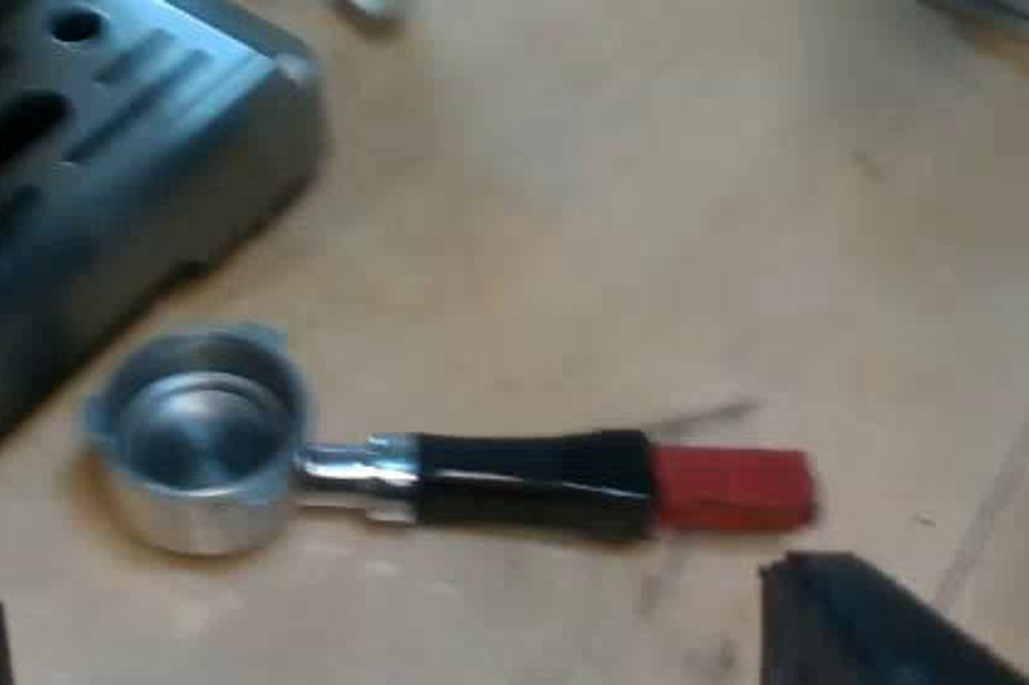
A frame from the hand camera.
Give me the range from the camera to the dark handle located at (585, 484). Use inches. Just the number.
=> 16.7
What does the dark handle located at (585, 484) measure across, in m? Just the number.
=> 0.025
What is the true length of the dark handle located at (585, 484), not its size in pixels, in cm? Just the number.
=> 6.7
